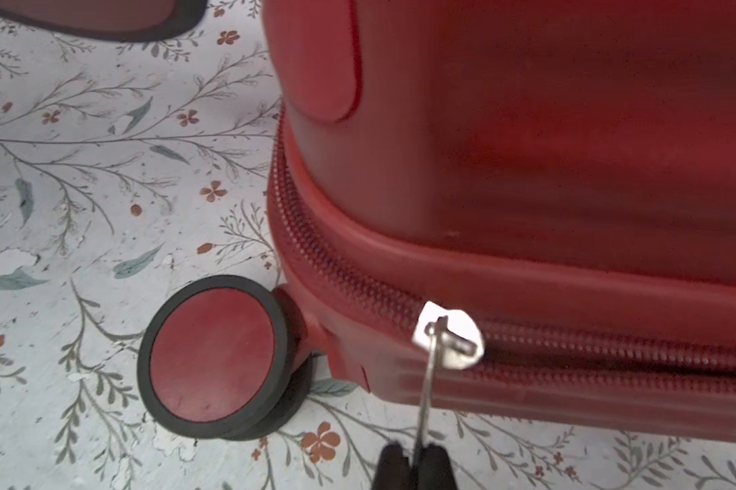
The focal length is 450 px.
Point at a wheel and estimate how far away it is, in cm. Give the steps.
Location: (222, 386)
Endpoints: (143, 400), (289, 329)
Size in pixels = √((289 − 143)² + (400 − 329)²) = 162 px
True size ≈ 6.1 cm
Depth = focal length × true size ÷ size in pixels = 450 × 6.1 ÷ 162 = 16.9 cm
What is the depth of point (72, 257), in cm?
24.4
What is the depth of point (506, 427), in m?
0.202
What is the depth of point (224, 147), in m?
0.287
